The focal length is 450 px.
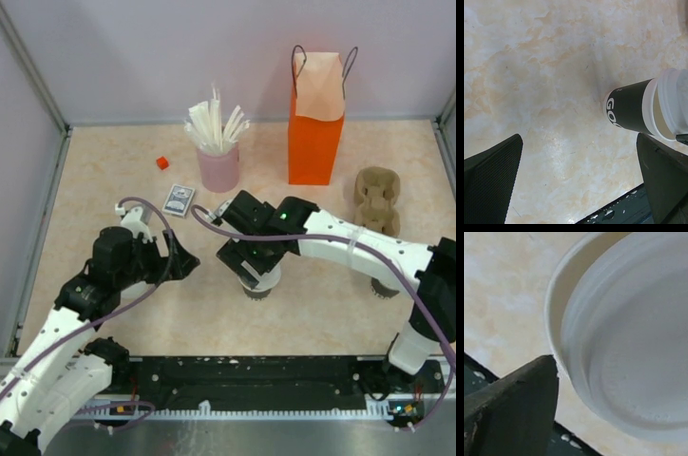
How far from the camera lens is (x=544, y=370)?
138 millimetres

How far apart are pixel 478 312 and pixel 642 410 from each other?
6.80 inches

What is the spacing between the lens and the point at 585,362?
0.474ft

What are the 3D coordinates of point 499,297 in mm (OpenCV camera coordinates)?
(-45, -29, 291)

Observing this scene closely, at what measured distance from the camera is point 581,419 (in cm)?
33.5

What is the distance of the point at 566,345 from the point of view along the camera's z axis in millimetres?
147

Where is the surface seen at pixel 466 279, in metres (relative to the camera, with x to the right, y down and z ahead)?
(-0.063, -0.039, 0.288)

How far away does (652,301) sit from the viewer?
0.424ft

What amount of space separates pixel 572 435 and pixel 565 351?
0.678 feet

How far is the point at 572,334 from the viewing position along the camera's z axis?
0.471ft

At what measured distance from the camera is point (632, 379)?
0.478 feet

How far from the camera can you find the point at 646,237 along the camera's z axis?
128 mm

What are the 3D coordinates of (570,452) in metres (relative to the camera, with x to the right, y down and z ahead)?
(-0.002, 0.080, 0.353)

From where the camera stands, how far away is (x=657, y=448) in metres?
0.339
